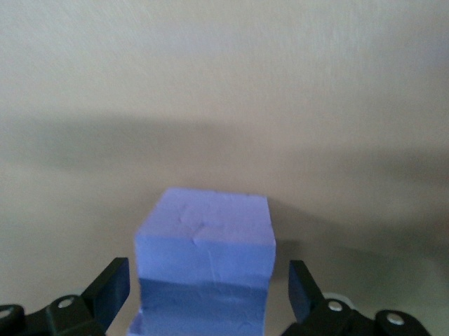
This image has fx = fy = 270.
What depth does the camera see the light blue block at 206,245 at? 0.120 m
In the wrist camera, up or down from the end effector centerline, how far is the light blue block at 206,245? 0.033 m up
